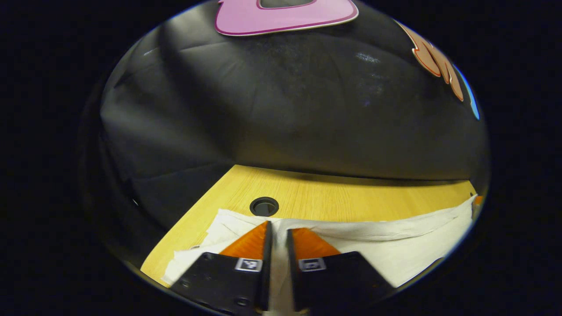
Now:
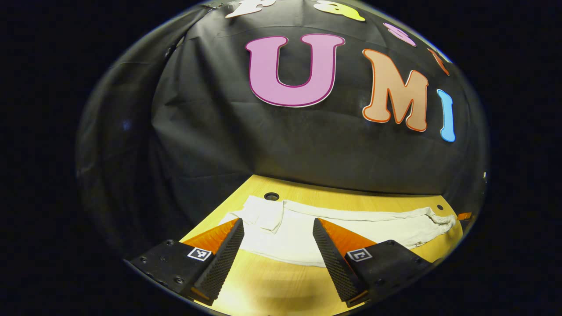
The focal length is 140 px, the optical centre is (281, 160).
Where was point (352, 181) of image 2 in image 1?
[399, 167]
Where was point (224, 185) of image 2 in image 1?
[191, 187]
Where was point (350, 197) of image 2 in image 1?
[396, 193]
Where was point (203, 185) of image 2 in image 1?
[163, 189]
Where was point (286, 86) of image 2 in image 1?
[272, 9]
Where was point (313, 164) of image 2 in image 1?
[341, 137]
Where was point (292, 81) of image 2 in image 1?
[283, 4]
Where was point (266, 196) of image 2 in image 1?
[254, 209]
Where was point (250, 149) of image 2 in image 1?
[218, 121]
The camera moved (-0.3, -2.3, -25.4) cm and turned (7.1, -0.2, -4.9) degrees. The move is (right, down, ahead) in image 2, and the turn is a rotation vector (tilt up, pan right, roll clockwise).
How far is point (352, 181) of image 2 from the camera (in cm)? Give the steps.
In image 1: (399, 167)
Lens distortion: too large to triangulate
Depth by eye ≈ 48.6 cm
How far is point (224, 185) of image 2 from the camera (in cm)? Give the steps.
In image 1: (191, 187)
Lens distortion: too large to triangulate
Depth by eye ≈ 55.9 cm
